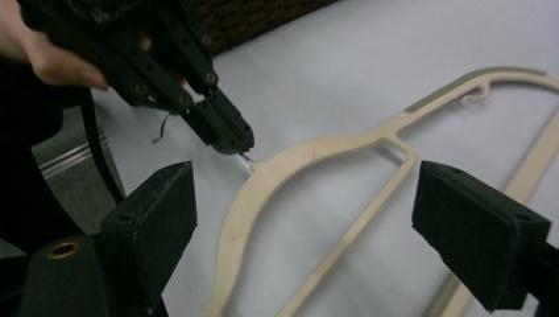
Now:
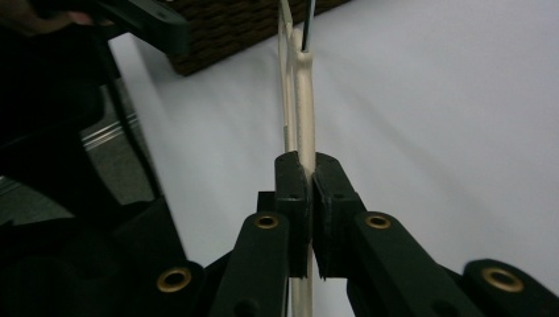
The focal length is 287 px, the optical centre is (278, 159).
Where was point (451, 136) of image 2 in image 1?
[492, 138]
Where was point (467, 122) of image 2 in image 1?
[507, 120]
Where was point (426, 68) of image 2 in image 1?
[445, 63]
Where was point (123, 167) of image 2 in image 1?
[94, 191]
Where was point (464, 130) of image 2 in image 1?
[506, 130]
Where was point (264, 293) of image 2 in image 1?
on the gripper
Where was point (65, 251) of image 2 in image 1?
out of view
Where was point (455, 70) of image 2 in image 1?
[479, 65]
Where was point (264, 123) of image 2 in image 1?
[262, 130]
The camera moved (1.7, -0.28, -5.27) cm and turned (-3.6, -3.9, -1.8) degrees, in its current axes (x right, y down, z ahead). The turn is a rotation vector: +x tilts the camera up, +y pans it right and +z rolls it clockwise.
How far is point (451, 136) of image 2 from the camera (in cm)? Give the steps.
In image 1: (492, 138)
Lens distortion: small
Without the rotation = (492, 138) rotated by (3.6, 3.9, 1.8) degrees = (526, 126)
Parallax in x = 526 − 451 = 75 px
Pixels from centre = 526 − 278 = 248 px
Depth = (focal length × move right − pixels from centre × move ahead) ÷ parallax = (287 × 1.7 − 248 × (-5.27)) ÷ 75 = (487.9 − (-1306.96)) ÷ 75 = 1794.86 ÷ 75 = 23.9 cm
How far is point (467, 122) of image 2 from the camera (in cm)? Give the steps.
In image 1: (507, 120)
Lens distortion: small
Without the rotation = (507, 120) rotated by (3.6, 3.9, 1.8) degrees = (545, 107)
Parallax in x = 545 − 467 = 78 px
Pixels from centre = 545 − 278 = 267 px
Depth = (focal length × move right − pixels from centre × move ahead) ÷ parallax = (287 × 1.7 − 267 × (-5.27)) ÷ 78 = (487.9 − (-1407.09)) ÷ 78 = 1894.99 ÷ 78 = 24.3 cm
